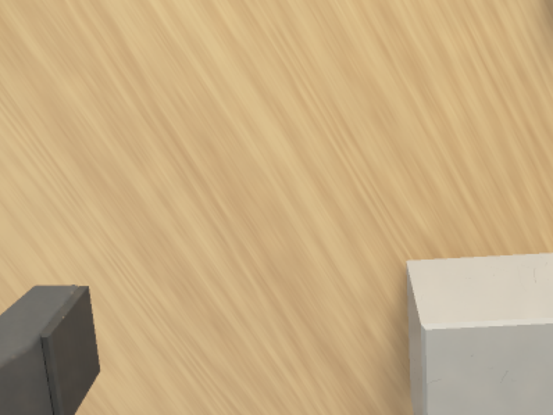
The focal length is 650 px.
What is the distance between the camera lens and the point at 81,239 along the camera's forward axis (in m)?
0.23

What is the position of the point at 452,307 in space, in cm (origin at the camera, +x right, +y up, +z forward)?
(5.2, -3.0, 19.1)

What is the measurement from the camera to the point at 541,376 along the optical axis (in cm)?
18.6

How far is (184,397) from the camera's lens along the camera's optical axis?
0.25 metres

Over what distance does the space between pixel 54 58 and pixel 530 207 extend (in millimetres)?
164

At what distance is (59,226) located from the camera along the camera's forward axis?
0.23 metres

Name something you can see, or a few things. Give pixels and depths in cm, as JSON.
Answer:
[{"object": "block", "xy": [523, 365], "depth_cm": 18.5}]

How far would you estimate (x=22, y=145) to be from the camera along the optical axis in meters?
0.22

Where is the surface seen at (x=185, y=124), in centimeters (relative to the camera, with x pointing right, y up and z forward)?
(-3.0, 2.8, 21.5)

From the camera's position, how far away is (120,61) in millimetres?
210

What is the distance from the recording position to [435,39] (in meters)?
0.20

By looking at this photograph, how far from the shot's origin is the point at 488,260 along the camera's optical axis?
0.22 meters
